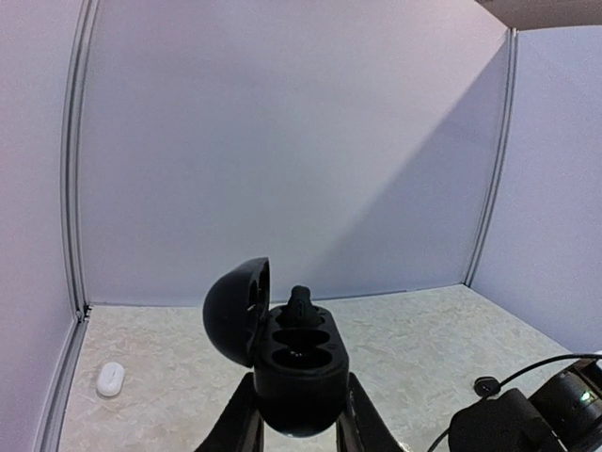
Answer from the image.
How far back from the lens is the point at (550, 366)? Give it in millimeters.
544 mm.

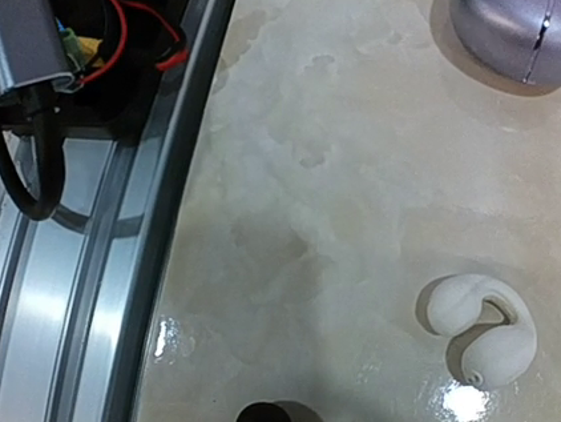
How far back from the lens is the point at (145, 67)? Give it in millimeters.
126 mm.

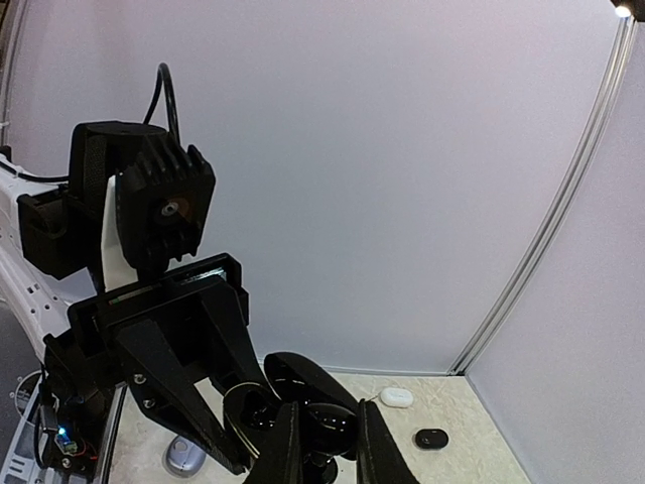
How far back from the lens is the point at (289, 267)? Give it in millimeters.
555 mm.

